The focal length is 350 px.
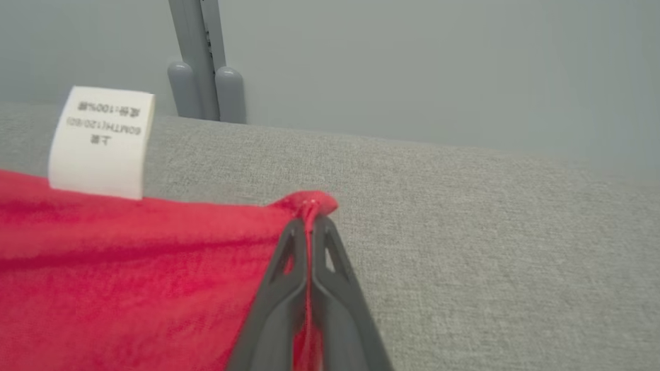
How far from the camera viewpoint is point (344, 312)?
71mm

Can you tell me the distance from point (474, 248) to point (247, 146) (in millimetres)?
130

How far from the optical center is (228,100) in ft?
1.728

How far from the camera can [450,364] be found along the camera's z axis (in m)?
0.121

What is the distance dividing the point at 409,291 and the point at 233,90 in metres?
0.454

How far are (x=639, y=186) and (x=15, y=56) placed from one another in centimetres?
75.6

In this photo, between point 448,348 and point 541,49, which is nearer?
point 448,348

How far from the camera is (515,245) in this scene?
16.7 cm

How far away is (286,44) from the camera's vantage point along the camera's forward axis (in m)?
0.470

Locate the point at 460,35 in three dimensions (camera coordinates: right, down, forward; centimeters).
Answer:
(15.9, -18.5, 44.9)

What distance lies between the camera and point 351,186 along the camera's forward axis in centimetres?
18.4

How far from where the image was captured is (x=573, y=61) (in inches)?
18.12

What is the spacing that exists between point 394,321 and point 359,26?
15.97 inches

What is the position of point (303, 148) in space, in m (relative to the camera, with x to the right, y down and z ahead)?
(-0.017, -0.022, 0.206)

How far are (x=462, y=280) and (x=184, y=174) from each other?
140mm

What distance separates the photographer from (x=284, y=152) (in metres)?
0.201

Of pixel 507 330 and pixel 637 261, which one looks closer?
pixel 507 330

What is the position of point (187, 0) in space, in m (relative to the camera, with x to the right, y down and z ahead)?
(-0.186, -0.240, 0.441)

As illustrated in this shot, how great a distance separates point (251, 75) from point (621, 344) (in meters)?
0.487

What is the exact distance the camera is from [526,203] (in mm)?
192

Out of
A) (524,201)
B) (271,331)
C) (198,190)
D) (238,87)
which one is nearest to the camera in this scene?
(271,331)

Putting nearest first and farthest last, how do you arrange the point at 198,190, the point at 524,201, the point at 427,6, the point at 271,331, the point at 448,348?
the point at 271,331
the point at 448,348
the point at 198,190
the point at 524,201
the point at 427,6
